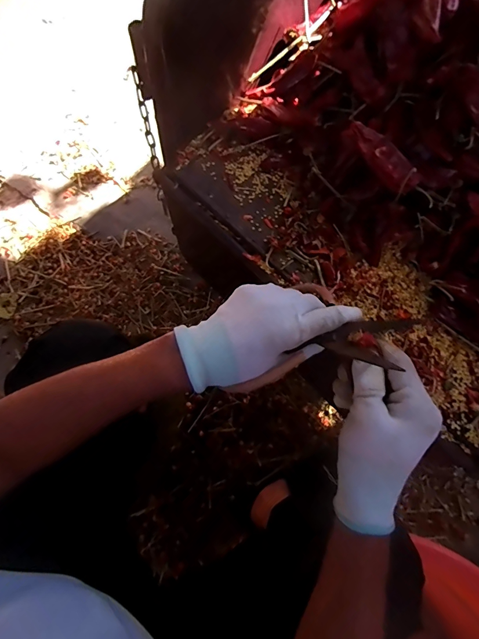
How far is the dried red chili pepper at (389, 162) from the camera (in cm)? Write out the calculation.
Opposite edges: (351, 124), (411, 188)
Actual size ≈ 10.0 cm
Apparent size = sqrt((411 - 351)^2 + (188 - 124)^2) = 88 px
Focal length ≈ 360 px
Distance = focal length * actual size / apparent size = 360 * 10.0 / 88 = 40.9 cm
